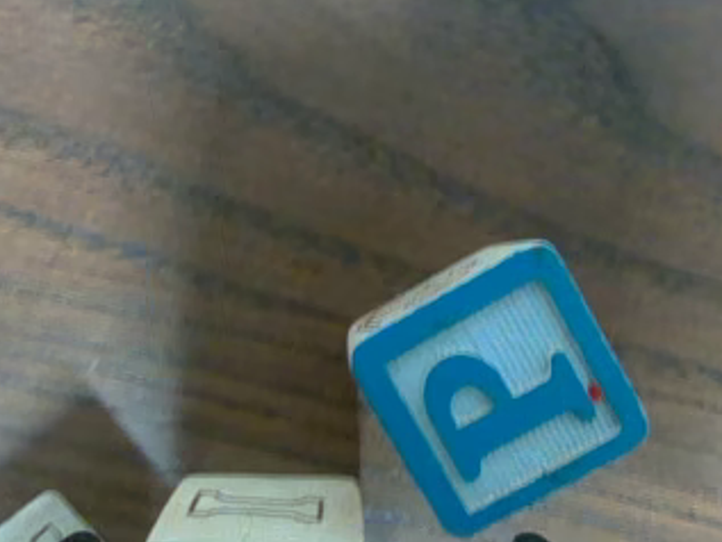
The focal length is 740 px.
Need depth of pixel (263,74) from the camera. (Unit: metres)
0.125 m
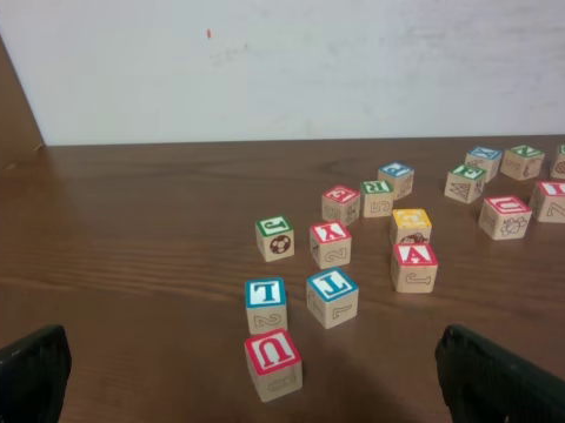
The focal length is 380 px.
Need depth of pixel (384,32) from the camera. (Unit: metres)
0.527 m
